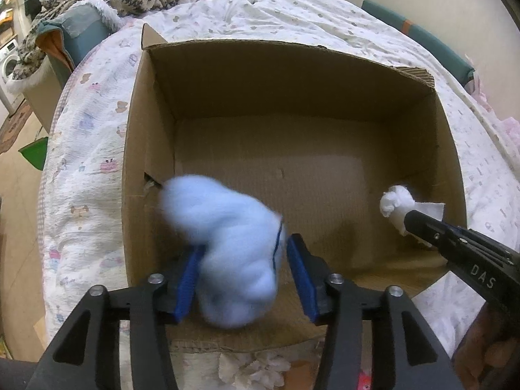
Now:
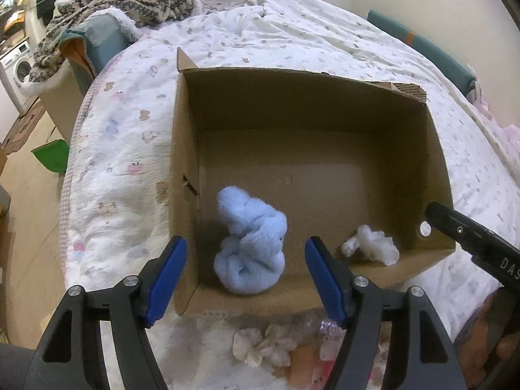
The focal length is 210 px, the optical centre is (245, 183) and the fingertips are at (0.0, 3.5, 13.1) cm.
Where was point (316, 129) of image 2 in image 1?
[311, 115]
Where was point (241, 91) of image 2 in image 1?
[220, 70]
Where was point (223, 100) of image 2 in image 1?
[199, 82]
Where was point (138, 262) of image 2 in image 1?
[112, 273]
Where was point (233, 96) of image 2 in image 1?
[211, 77]
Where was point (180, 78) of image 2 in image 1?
[143, 56]
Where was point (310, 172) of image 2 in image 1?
[305, 165]
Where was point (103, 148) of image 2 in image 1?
[77, 145]
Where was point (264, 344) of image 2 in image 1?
[253, 365]
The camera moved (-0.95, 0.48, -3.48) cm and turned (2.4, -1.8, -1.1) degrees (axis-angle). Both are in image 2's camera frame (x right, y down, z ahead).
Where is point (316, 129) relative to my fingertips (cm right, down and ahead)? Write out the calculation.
In image 1: (311, 115)
Lens distortion: small
Without the rotation = (311, 115) rotated by (-2.4, 1.8, 1.1) degrees = (319, 125)
Shift in y = 125 - 129 = -4 px, too small to triangulate
Estimated depth ≈ 25.3 cm
Right of the camera ≈ 9.1 cm
Down from the camera ≈ -6.9 cm
Offset = (right, down, depth) - fingertips = (9.1, -6.9, 25.3) - (0.0, 3.5, 13.1) = (9.1, -10.4, 12.2) cm
Would the fingertips close on that exact spot? no
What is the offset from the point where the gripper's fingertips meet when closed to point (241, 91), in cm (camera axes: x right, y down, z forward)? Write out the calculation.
In image 1: (220, 70)
Lens distortion: too large to triangulate
Estimated depth ≈ 17.8 cm
Right of the camera ≈ -0.4 cm
Down from the camera ≈ -8.3 cm
Offset = (right, down, depth) - fingertips = (-0.4, -8.3, 17.8) - (0.0, 3.5, 13.1) = (-0.4, -11.8, 4.7) cm
Would the fingertips close on that exact spot? no
